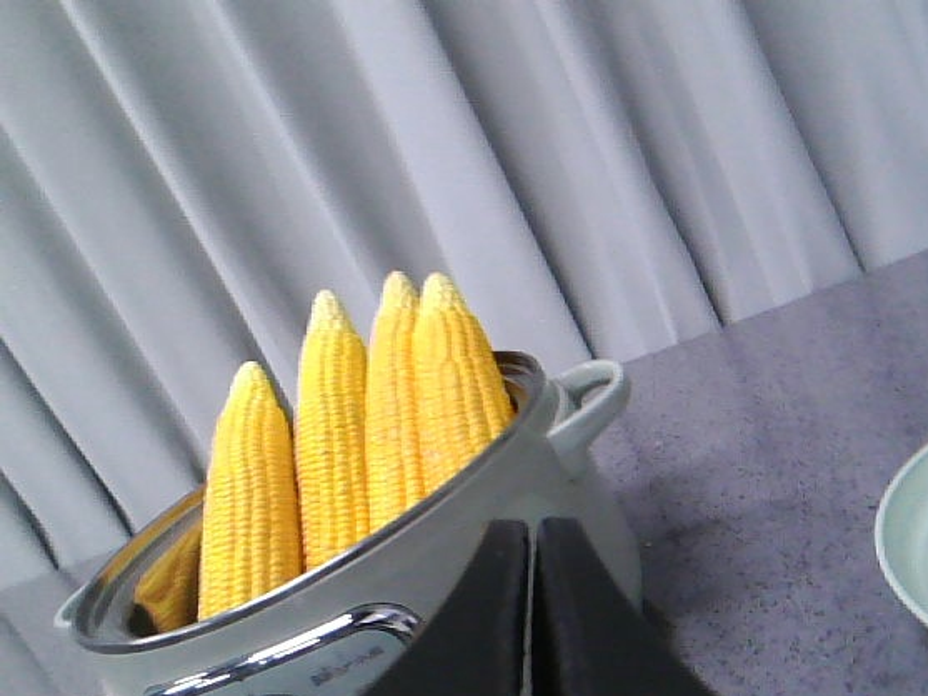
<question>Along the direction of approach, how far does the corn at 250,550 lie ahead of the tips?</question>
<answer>0.254 m.</answer>
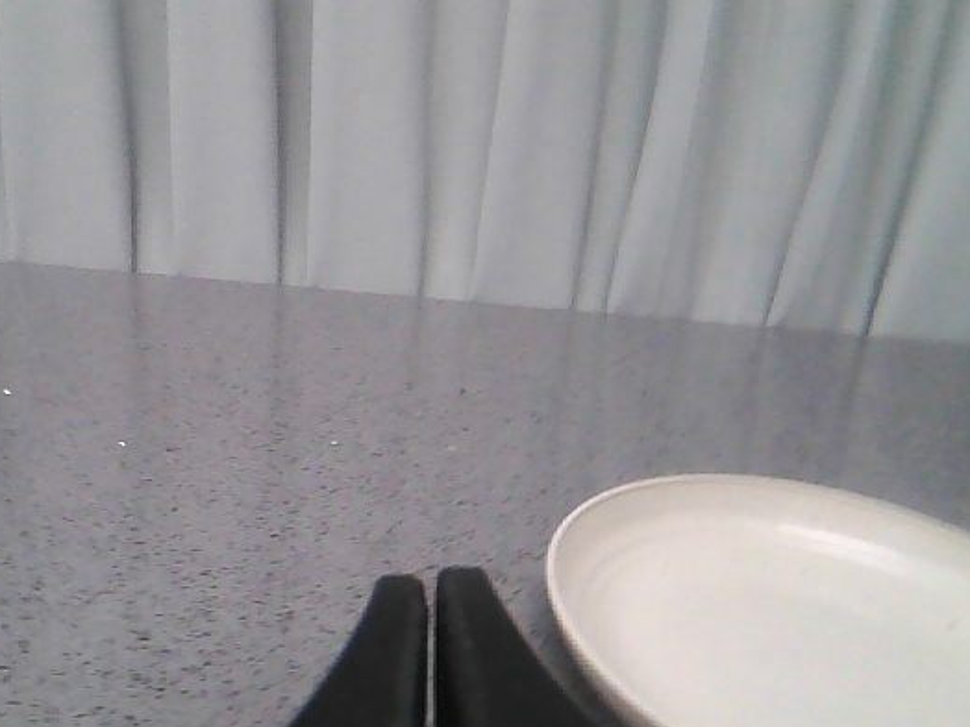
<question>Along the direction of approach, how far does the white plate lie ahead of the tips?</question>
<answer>0.168 m.</answer>
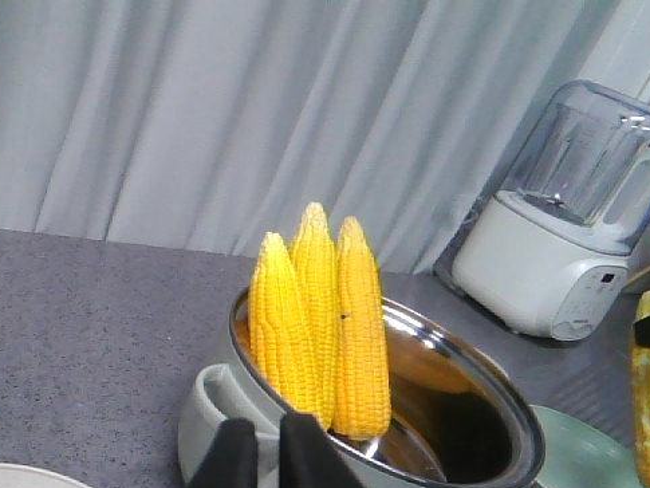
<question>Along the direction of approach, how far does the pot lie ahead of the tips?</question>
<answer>0.332 m.</answer>
